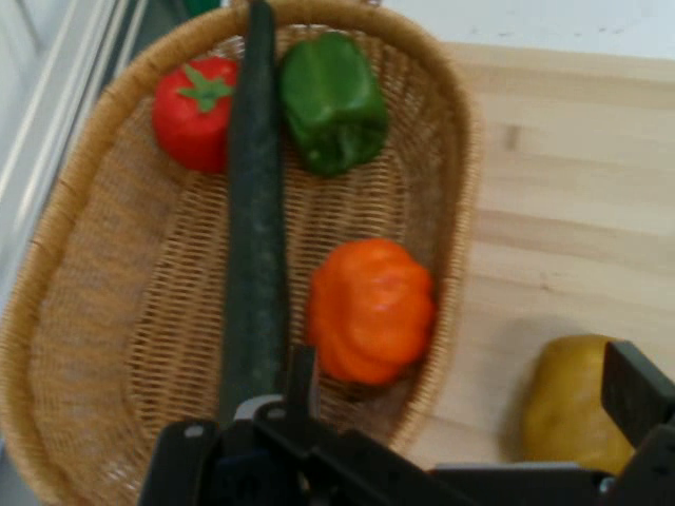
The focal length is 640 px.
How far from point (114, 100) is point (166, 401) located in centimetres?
20.4

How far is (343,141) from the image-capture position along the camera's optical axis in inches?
16.46

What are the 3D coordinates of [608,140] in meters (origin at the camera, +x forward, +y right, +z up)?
(0.433, 0.182, 0.075)

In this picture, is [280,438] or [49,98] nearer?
[280,438]

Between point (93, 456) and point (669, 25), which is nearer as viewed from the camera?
point (93, 456)

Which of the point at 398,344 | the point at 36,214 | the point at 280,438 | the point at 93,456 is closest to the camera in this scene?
the point at 280,438

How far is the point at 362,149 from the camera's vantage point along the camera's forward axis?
1.416ft

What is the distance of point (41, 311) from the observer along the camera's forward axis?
0.398 m

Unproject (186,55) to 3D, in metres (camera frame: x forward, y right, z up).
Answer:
(0.450, -0.106, 0.139)

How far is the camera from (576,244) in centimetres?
40.7

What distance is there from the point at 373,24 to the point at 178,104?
14.1 centimetres

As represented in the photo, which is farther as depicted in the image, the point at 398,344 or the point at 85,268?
the point at 85,268

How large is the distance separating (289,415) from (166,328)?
32.0 cm

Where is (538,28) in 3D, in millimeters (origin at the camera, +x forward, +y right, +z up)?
(485, 151, 169)

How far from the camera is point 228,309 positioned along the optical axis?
1.143 ft

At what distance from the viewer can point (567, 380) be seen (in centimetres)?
32.6

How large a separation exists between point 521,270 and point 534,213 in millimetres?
42

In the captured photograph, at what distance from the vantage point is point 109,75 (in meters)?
0.641

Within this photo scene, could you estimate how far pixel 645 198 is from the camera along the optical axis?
41.0 cm

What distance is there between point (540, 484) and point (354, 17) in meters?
0.384

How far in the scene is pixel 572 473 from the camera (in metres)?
0.106

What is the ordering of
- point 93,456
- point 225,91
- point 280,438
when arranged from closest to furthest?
point 280,438
point 93,456
point 225,91

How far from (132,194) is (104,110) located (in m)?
0.060
